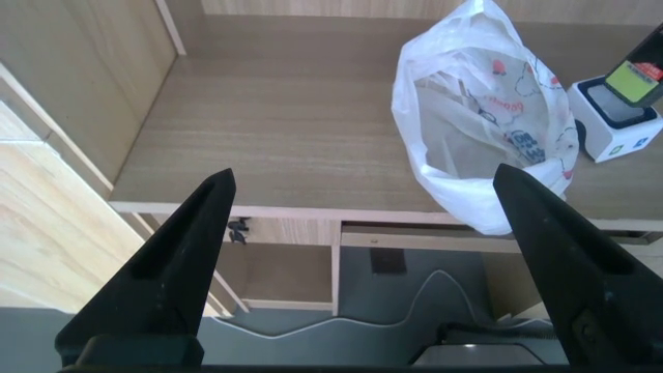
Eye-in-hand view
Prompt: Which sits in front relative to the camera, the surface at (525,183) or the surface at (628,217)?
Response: the surface at (525,183)

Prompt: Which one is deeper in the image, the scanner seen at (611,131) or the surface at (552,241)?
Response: the scanner seen at (611,131)

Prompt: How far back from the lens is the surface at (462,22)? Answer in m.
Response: around 0.483 meters

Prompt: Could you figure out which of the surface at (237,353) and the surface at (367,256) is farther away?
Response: the surface at (367,256)

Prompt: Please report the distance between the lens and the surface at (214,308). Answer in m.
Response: around 0.935 meters

